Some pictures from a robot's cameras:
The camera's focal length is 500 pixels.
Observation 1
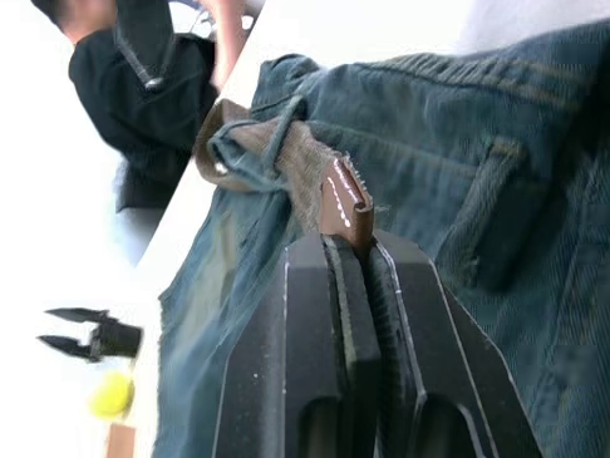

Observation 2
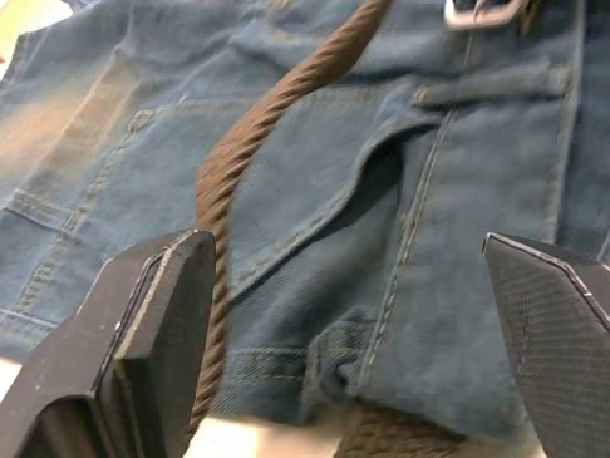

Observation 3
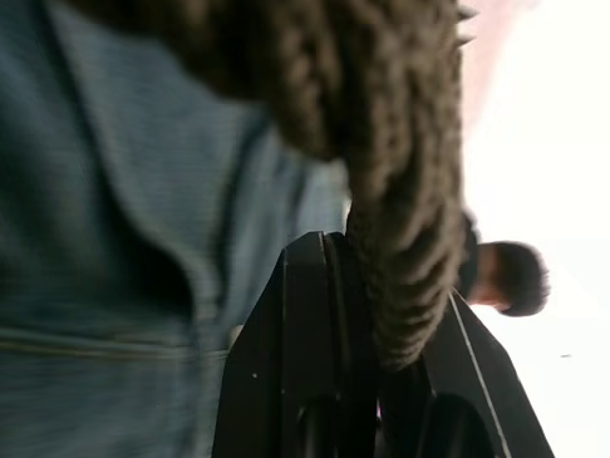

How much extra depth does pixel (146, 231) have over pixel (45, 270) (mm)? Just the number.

31

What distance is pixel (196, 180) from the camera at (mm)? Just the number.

179

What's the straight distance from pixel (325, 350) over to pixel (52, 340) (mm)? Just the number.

88

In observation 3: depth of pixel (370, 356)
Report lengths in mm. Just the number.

62

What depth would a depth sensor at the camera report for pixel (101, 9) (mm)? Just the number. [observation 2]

425

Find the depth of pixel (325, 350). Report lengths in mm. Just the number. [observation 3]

61

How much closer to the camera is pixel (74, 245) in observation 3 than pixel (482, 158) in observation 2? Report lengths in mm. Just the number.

65

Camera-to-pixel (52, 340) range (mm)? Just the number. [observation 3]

120

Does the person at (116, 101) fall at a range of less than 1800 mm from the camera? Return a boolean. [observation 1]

true

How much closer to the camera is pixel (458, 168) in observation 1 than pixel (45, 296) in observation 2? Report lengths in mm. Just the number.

93

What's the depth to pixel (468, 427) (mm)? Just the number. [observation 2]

134

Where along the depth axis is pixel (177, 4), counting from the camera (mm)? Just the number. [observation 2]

391

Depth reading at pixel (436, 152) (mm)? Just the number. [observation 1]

200

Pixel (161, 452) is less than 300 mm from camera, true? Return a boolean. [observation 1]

false

